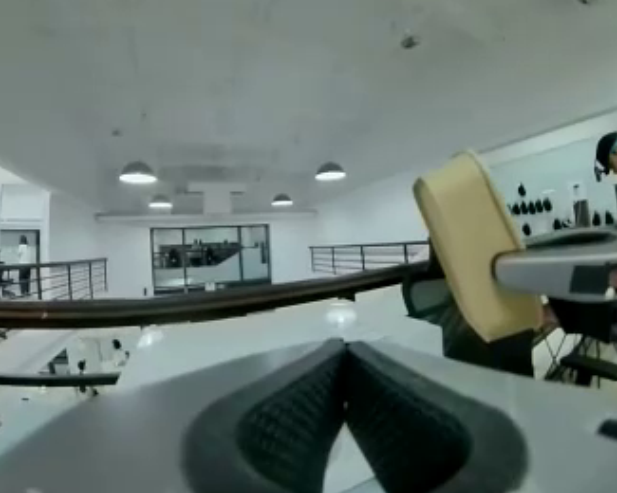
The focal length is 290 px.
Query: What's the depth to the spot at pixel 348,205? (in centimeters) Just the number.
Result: 636.0
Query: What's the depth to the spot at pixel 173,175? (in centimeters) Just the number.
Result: 611.5
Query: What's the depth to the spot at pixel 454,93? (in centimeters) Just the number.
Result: 341.6
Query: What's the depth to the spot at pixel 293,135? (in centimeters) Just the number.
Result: 536.7
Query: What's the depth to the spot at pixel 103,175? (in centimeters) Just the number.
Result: 537.2
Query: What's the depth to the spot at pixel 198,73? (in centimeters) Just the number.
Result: 338.8
